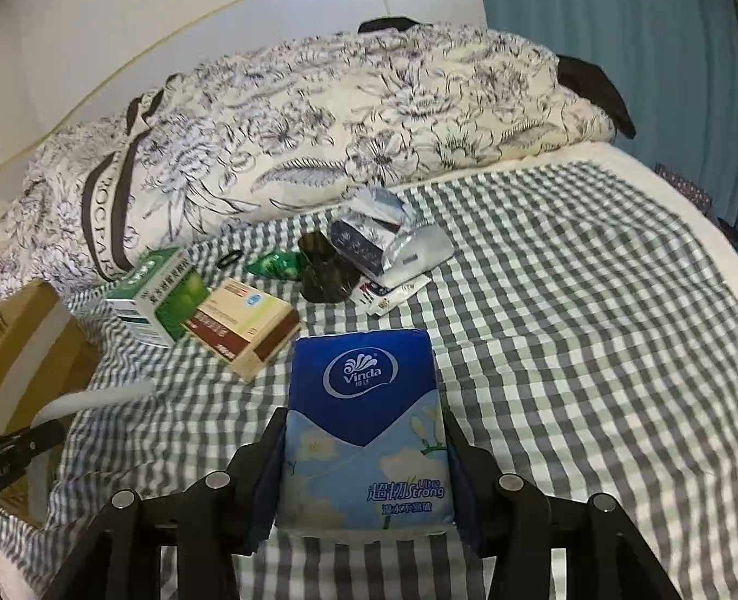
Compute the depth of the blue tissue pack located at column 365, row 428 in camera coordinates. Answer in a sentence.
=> From where the picture was taken, the blue tissue pack located at column 365, row 428 is about 9.8 cm away.
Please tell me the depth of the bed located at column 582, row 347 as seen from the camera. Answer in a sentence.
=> The bed located at column 582, row 347 appears at a camera distance of 20.3 cm.
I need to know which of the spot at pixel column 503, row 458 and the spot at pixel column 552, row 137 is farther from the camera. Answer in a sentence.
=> When the spot at pixel column 503, row 458 and the spot at pixel column 552, row 137 are compared by camera distance, the farther is the spot at pixel column 552, row 137.
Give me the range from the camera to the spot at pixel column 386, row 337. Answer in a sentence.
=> The distance between the lens and the spot at pixel column 386, row 337 is 12.3 cm.
